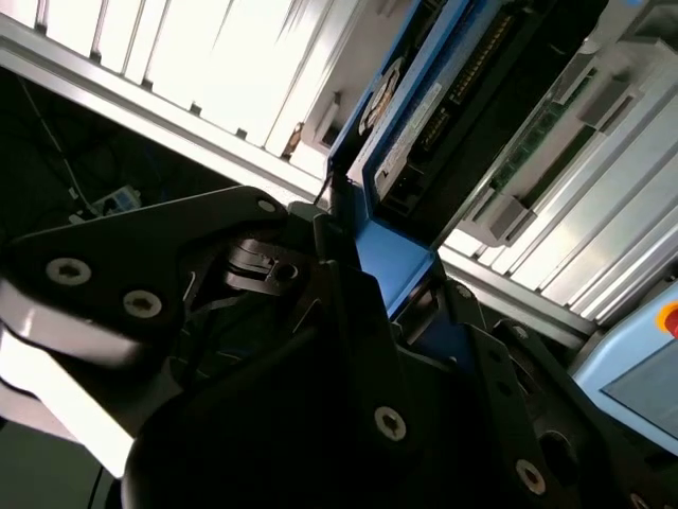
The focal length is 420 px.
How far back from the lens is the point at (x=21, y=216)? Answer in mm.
1236 mm.
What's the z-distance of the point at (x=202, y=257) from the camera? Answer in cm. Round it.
9 cm.
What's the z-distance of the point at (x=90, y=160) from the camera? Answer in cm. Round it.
117 cm.
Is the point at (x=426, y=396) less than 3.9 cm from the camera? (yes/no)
No.
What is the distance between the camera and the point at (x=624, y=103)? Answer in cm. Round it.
30 cm.
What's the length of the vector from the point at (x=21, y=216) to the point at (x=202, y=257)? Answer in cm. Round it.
147 cm.
